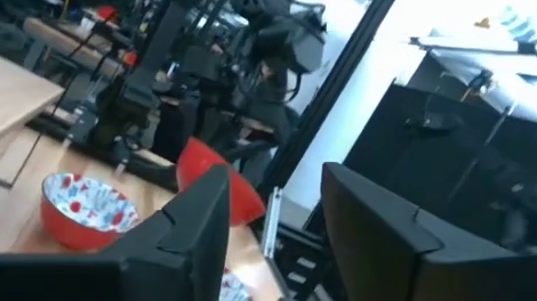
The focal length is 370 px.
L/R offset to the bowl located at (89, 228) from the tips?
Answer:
17.7 centimeters left
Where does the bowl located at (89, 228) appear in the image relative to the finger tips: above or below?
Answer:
below
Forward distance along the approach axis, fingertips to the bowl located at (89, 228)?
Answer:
~23.1 centimeters
